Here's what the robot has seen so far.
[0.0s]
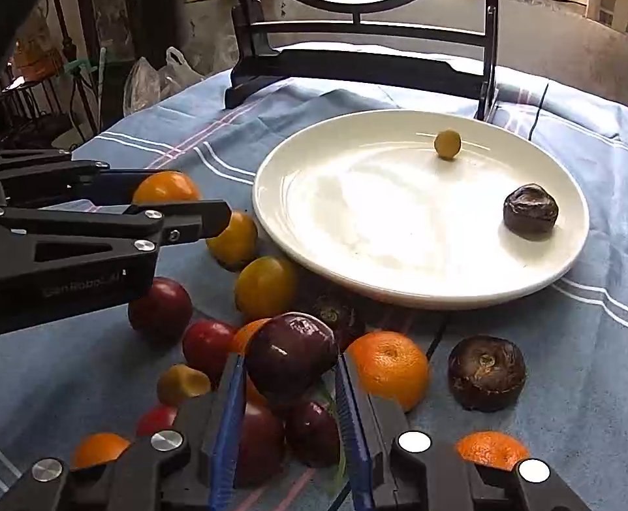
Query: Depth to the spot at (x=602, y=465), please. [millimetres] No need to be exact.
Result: The spot at (x=602, y=465) is at a depth of 142 millimeters.
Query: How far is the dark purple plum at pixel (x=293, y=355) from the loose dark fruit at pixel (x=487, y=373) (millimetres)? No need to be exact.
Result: The segment joining the dark purple plum at pixel (x=293, y=355) and the loose dark fruit at pixel (x=487, y=373) has a length of 113 millimeters.
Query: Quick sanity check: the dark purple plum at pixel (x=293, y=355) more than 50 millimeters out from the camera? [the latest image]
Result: yes
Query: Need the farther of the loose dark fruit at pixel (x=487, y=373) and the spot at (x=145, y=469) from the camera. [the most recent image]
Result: Given the loose dark fruit at pixel (x=487, y=373) and the spot at (x=145, y=469), the farther one from the lens is the loose dark fruit at pixel (x=487, y=373).
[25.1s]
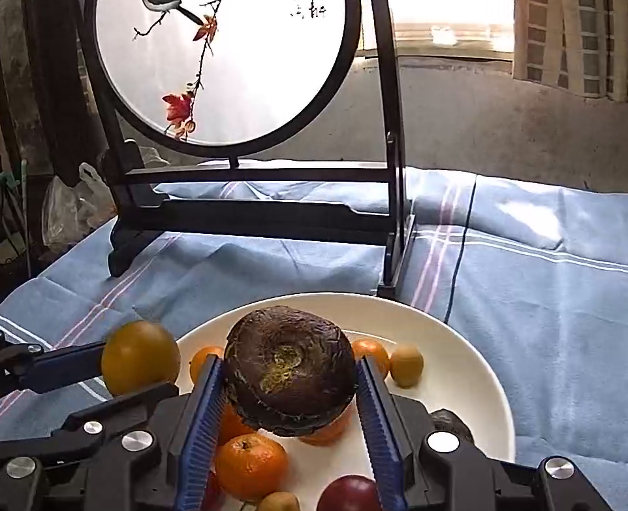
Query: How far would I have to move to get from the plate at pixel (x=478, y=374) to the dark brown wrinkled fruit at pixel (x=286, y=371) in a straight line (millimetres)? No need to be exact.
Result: As the crow flies, the plate at pixel (x=478, y=374) to the dark brown wrinkled fruit at pixel (x=286, y=371) is 183 millimeters.
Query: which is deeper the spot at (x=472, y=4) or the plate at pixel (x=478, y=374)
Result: Of the two, the spot at (x=472, y=4) and the plate at pixel (x=478, y=374), the farther is the spot at (x=472, y=4).
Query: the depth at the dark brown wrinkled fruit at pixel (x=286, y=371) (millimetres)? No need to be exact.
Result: Along the camera's viewing axis, the dark brown wrinkled fruit at pixel (x=286, y=371) is 108 millimeters out.
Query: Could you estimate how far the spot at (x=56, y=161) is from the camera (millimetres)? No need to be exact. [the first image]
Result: Relative to the camera, the spot at (x=56, y=161) sits at a depth of 166 millimeters.
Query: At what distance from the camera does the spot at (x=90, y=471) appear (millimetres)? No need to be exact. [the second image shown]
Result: Seen from the camera, the spot at (x=90, y=471) lies at a depth of 62 millimeters.
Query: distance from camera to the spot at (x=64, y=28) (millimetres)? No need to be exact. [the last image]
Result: Relative to the camera, the spot at (x=64, y=28) sits at a depth of 1124 millimeters.
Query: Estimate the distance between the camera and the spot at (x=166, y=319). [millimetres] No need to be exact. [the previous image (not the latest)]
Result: Looking through the camera, the spot at (x=166, y=319) is about 219 millimeters away.
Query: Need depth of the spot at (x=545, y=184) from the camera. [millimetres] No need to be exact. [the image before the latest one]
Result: The camera sees the spot at (x=545, y=184) at a depth of 293 millimeters.
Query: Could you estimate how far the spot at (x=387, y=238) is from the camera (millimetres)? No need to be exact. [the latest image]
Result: Looking through the camera, the spot at (x=387, y=238) is about 389 millimeters away.
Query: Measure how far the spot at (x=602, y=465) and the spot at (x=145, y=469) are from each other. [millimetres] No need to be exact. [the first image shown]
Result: The 3D distance between the spot at (x=602, y=465) and the spot at (x=145, y=469) comes to 205 millimeters.
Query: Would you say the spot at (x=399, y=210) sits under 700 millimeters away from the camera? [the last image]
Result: yes
